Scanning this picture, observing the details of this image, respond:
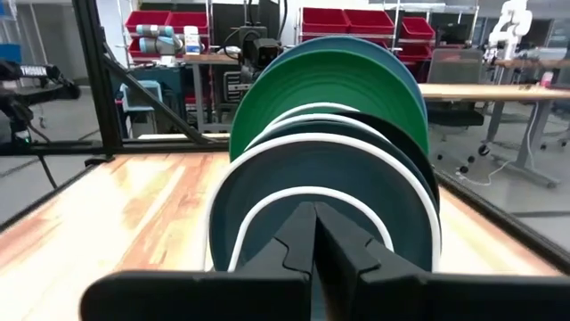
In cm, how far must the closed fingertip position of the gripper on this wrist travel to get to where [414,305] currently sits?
7.1

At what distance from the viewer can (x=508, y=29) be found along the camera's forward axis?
2808 mm

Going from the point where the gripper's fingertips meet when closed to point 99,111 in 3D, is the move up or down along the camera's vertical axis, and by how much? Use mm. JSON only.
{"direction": "up", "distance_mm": 140}

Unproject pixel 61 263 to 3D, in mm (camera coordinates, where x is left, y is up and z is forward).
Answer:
(278, -125, 351)

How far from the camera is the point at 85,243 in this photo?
0.388 metres

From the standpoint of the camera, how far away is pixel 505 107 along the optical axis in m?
3.099

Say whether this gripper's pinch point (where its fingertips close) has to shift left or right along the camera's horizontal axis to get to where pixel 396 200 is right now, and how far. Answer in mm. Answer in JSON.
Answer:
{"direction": "right", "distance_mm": 65}

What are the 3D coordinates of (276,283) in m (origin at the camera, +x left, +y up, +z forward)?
(0.001, -0.014, 0.034)

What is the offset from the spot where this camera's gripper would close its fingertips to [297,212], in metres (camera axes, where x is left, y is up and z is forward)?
(0.007, 0.003, -0.019)

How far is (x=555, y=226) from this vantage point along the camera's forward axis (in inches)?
72.95

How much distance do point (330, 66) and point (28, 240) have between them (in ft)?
1.539

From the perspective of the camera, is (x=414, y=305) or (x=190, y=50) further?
(x=190, y=50)

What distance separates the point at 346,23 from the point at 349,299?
3.767 metres

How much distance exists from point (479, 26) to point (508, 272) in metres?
4.740

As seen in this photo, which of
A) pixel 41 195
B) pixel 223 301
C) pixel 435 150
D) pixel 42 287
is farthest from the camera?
pixel 435 150

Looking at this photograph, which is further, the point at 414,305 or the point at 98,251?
the point at 98,251

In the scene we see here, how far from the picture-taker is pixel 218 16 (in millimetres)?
3812

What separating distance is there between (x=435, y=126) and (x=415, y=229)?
2823 millimetres

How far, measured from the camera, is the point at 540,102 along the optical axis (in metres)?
2.497

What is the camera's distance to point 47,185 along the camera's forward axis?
23.87 inches

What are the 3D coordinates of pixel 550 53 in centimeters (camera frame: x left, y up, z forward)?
(-273.4, 112.4, 295.5)

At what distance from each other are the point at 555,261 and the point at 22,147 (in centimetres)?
105.9

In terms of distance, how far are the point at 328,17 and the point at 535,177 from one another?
8.752ft

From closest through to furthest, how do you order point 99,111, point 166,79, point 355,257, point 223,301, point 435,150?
1. point 223,301
2. point 355,257
3. point 99,111
4. point 166,79
5. point 435,150

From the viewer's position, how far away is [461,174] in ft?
8.553

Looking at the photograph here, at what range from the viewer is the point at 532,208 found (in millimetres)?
2077

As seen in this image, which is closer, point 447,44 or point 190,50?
point 190,50
